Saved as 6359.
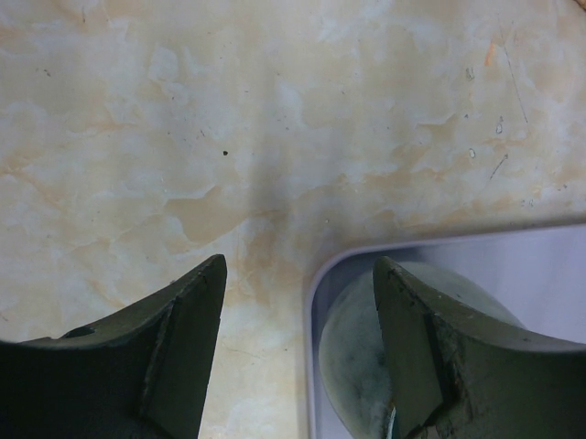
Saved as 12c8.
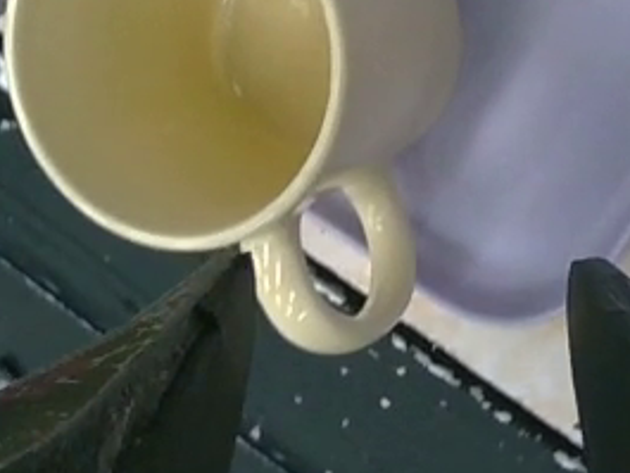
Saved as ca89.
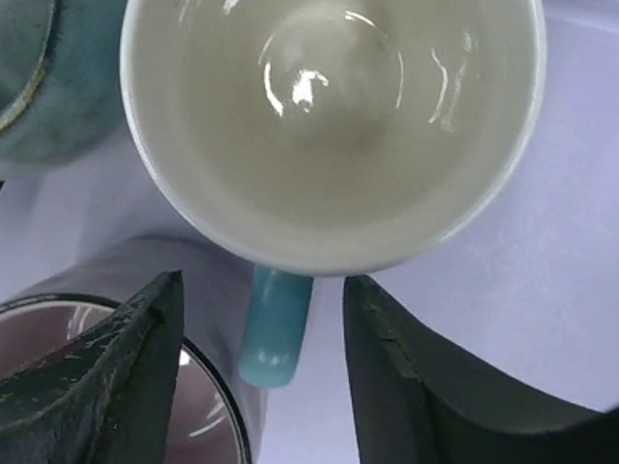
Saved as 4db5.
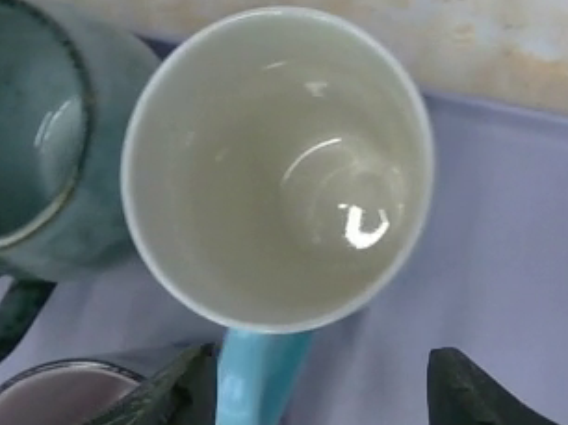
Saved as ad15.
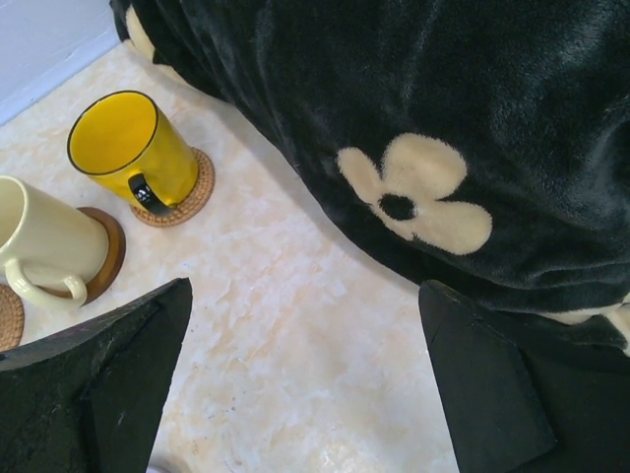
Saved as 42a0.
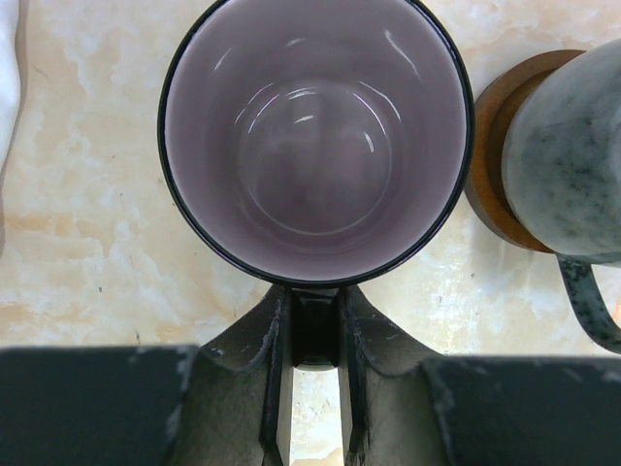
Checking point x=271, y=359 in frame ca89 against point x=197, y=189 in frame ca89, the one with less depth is point x=197, y=189 in frame ca89.
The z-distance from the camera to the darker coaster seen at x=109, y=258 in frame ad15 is 386 millimetres.
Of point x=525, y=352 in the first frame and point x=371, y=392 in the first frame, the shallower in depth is point x=525, y=352 in the first frame.
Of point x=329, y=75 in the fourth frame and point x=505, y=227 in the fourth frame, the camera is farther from point x=505, y=227 in the fourth frame.
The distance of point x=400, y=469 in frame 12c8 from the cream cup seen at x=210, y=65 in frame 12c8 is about 140 millimetres.
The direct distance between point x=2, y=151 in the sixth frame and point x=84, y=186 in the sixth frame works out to 43 millimetres.
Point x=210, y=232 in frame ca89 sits 123 millimetres from the camera.
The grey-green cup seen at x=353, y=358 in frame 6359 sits 163 millimetres from the camera.
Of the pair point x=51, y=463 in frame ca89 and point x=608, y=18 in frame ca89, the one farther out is point x=608, y=18 in frame ca89.
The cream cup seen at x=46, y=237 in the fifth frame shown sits 320 millimetres from the camera.
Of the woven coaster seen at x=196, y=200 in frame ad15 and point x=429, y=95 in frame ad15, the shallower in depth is point x=429, y=95 in frame ad15.
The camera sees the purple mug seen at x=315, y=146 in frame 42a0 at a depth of 167 millimetres.
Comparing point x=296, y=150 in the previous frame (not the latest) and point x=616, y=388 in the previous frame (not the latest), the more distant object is point x=296, y=150 in the previous frame (not the latest).
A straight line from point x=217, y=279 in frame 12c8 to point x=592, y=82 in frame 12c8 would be 158 millimetres long.
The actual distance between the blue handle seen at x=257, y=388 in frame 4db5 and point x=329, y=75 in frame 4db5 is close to 94 millimetres.
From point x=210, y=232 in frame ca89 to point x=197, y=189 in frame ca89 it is 11 millimetres.
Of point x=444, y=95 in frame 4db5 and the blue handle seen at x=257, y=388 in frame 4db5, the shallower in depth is the blue handle seen at x=257, y=388 in frame 4db5.
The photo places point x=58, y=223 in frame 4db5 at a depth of 221 millimetres.
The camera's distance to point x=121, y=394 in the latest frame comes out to 32 millimetres.
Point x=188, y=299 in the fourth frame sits 186 millimetres from the camera.
